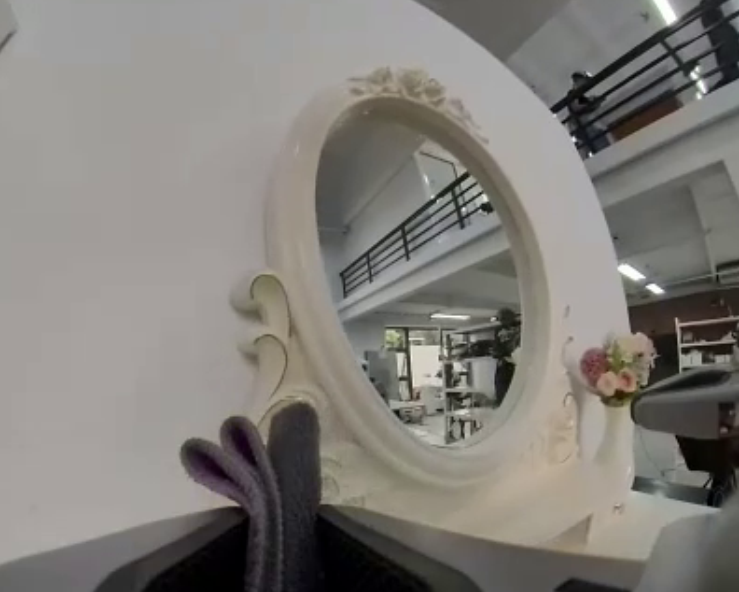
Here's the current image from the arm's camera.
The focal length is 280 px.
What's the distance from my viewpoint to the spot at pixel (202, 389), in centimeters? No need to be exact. around 25 cm
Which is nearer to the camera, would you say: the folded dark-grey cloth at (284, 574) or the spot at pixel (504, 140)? the folded dark-grey cloth at (284, 574)
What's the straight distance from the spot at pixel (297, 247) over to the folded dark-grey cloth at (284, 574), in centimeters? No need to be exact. around 29 cm
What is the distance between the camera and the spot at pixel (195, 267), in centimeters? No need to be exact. around 28 cm
